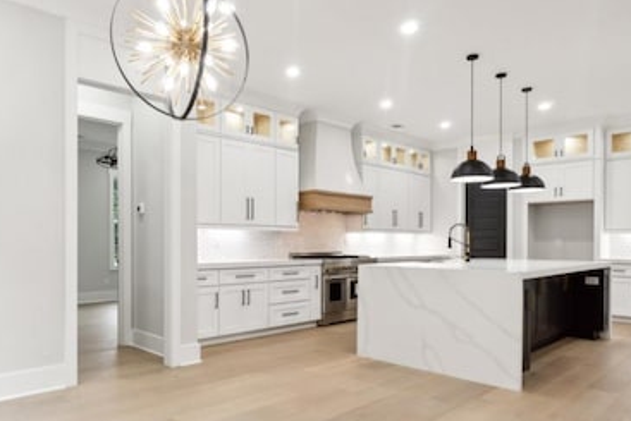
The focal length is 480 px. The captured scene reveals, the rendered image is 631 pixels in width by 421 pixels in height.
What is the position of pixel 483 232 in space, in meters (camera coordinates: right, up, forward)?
(2.67, -0.40, 8.17)

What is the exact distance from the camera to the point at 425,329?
13.3 feet

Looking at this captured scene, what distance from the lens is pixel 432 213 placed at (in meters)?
8.80

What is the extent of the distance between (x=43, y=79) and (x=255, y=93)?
109 inches

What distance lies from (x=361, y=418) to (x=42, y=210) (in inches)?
101

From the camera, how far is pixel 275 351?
15.2ft

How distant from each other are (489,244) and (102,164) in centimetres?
667

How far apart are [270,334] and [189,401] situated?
2485 millimetres

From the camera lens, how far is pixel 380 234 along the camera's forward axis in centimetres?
820

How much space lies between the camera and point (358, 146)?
733 centimetres

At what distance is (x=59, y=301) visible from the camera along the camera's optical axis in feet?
10.7

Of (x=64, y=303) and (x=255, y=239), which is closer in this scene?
(x=64, y=303)

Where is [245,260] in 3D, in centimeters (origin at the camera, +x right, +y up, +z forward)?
(-91, -64, 594)

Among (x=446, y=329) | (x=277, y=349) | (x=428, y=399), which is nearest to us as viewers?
(x=428, y=399)

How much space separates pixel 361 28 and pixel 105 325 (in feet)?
14.9

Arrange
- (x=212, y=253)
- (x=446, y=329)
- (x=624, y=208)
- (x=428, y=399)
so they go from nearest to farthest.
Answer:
(x=428, y=399) < (x=446, y=329) < (x=212, y=253) < (x=624, y=208)

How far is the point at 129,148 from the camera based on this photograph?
4.90 metres

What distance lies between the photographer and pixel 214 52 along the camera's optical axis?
8.75ft

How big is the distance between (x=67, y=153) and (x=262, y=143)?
2.77m

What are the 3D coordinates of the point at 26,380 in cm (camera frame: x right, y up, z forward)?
(-200, -118, 305)

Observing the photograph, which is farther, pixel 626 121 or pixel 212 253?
pixel 626 121

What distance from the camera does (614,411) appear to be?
3.16 meters

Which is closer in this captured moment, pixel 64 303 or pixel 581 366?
pixel 64 303
